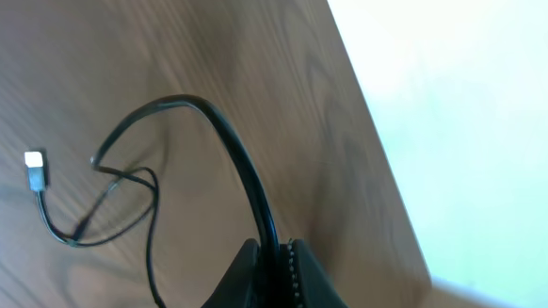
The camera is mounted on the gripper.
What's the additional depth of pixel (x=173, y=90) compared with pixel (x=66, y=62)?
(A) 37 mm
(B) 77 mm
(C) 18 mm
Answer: B
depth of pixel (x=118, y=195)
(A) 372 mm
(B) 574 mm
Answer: A
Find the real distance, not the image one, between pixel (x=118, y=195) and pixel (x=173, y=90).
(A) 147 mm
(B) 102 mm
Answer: A
